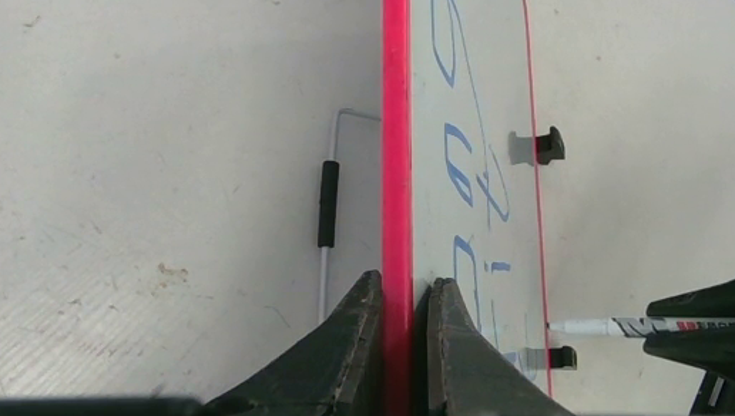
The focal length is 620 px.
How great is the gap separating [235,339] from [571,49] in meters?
0.352

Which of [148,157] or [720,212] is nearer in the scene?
[148,157]

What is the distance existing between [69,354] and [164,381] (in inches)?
1.83

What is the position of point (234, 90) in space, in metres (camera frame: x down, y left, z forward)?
(-0.070, 0.079, 0.380)

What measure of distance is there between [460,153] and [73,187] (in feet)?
0.754

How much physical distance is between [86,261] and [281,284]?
10.0cm

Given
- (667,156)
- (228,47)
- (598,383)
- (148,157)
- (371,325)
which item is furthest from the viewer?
(667,156)

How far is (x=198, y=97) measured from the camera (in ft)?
1.217

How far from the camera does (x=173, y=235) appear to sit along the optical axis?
1.133 feet

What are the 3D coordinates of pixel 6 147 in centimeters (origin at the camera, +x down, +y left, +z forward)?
(-3.0, 18.0, 32.8)

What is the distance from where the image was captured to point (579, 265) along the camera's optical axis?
0.445 metres

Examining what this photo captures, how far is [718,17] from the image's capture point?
59.3 cm

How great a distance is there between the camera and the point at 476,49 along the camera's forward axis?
0.767ft

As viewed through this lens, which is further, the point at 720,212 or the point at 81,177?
the point at 720,212

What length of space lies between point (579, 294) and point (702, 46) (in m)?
0.309

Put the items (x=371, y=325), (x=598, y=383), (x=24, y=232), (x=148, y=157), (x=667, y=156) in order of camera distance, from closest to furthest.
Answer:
1. (x=371, y=325)
2. (x=24, y=232)
3. (x=148, y=157)
4. (x=598, y=383)
5. (x=667, y=156)

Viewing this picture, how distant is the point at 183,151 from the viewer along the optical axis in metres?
0.360

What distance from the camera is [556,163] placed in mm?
461

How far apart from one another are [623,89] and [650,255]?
145 mm

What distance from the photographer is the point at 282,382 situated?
0.274 ft

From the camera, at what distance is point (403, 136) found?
0.137 m

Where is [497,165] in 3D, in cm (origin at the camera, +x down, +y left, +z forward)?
(-1.8, -5.7, 26.4)

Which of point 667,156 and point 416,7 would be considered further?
point 667,156
